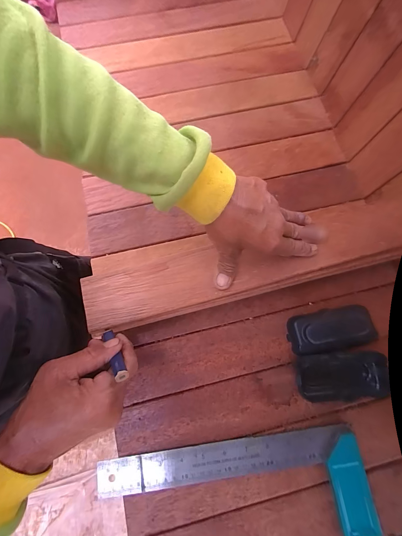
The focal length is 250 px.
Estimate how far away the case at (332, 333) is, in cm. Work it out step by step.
Edge pixels: (286, 337), (373, 323)
Physical size ≈ 11.2 cm
Size in the image = √((373 − 286)² + (337 − 323)²) = 88 px
Distance from the camera = focal length × physical size ÷ size in the image = 250 × 11.2 ÷ 88 = 31.8 cm
